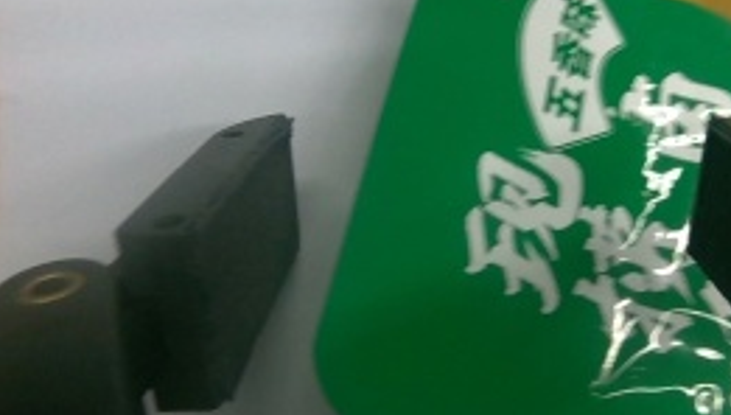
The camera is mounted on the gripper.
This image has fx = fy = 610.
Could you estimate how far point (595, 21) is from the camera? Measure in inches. Approximately 4.3 inches.
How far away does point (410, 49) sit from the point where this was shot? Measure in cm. Close to 9.9 centimetres.
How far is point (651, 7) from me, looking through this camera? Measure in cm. It's 12.5 centimetres away.
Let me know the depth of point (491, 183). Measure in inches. Roughly 4.2 inches.
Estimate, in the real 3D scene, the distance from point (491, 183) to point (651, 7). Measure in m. Just about 0.061 metres.
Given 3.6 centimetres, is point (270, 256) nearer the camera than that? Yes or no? No.
